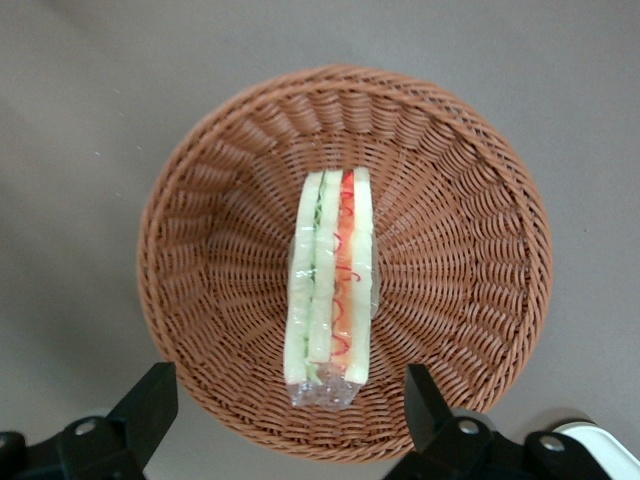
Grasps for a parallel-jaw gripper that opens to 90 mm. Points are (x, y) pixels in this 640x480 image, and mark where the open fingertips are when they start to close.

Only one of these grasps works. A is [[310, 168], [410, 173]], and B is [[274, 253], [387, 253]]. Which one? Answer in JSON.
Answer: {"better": "B", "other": "slips"}

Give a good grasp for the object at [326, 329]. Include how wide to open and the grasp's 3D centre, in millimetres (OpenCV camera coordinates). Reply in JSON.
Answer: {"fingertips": [[273, 297], [393, 307]], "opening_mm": 72, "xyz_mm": [6, 34, 233]}

